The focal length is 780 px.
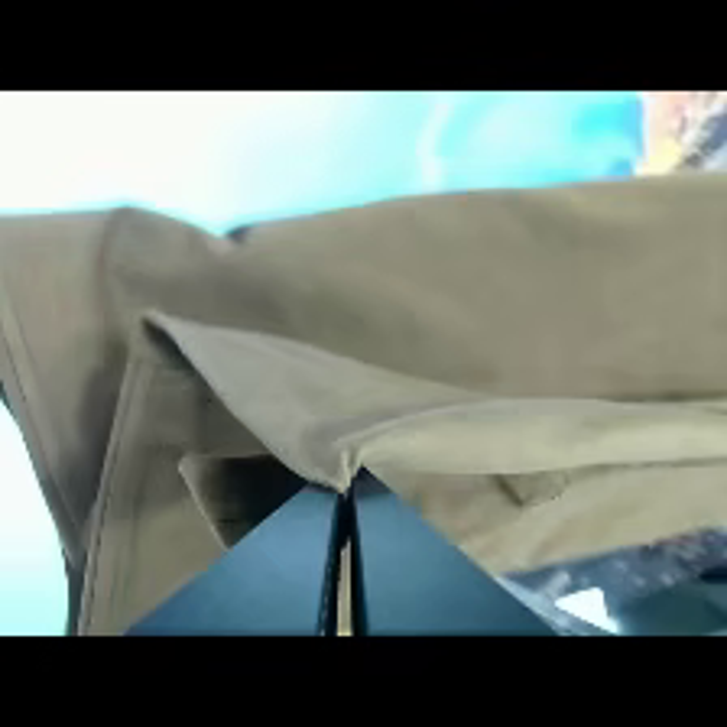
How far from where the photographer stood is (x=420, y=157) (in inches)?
12.67

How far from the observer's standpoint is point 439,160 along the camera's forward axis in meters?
0.324

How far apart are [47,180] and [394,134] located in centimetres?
13.6

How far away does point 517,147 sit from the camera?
1.085 feet

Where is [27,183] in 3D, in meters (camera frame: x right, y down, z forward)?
(-0.114, -0.070, 0.284)

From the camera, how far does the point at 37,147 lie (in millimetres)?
282

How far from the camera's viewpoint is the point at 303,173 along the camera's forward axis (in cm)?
31.1

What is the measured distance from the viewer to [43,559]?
0.324 metres

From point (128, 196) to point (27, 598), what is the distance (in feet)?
0.564

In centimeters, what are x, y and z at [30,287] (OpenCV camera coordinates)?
(-11.4, -3.3, 28.6)

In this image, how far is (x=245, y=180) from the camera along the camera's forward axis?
0.306m

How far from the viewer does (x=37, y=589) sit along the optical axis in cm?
32.5

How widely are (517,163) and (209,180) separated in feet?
0.430

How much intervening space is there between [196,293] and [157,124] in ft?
0.210

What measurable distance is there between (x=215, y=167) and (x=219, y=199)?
1.3 cm

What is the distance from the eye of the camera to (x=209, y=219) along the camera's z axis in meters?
0.307

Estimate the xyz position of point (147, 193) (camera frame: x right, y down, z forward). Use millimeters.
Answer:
(-74, -70, 298)

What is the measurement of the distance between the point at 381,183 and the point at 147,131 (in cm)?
9.4
